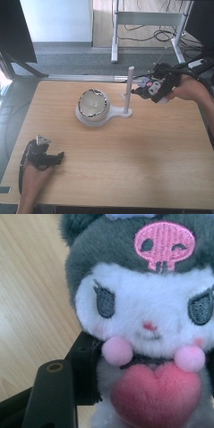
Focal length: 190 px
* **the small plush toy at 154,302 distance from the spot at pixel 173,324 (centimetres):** 1
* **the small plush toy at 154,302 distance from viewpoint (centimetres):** 6
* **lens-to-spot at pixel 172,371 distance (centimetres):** 7
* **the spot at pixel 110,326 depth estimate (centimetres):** 7
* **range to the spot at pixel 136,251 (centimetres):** 6
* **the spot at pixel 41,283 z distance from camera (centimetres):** 32
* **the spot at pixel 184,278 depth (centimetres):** 6
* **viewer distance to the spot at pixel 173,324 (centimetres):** 6
